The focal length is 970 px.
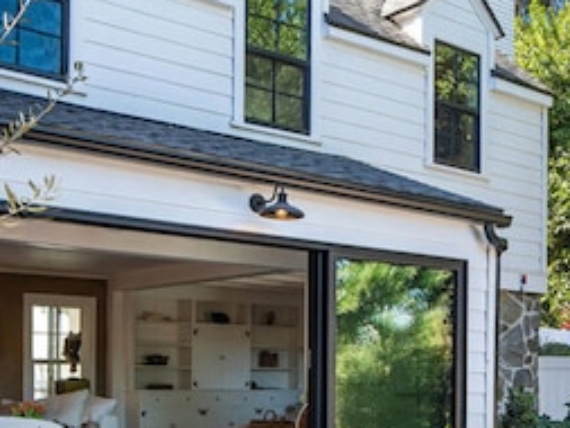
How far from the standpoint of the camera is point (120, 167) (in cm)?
683

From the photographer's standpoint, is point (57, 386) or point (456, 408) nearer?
point (456, 408)

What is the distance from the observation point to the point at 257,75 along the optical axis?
9551 mm

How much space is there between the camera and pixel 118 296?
1332 centimetres

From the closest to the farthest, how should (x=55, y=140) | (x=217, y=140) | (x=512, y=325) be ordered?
(x=55, y=140), (x=217, y=140), (x=512, y=325)

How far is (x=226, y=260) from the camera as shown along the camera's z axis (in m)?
10.5

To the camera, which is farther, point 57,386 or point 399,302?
point 57,386

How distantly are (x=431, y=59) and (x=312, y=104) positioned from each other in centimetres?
187

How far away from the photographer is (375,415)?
818 centimetres

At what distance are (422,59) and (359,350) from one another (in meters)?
3.95

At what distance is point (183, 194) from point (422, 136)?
4.22 meters

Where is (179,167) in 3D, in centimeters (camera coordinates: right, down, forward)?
(-73, -32, 705)

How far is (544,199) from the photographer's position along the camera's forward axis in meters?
11.7

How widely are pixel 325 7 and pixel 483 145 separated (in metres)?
2.52

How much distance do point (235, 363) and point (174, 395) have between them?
100 cm

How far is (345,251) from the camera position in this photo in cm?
803

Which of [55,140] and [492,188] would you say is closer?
[55,140]

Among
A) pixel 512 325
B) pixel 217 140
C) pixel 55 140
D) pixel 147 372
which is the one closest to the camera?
pixel 55 140

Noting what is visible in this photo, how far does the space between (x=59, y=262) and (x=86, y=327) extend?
161cm

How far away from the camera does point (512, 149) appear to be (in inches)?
452

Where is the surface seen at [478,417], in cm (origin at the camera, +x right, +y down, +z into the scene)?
(178, 188, 873)

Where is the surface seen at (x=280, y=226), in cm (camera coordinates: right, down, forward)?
(-3, 10, 759)

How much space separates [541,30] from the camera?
15.1m
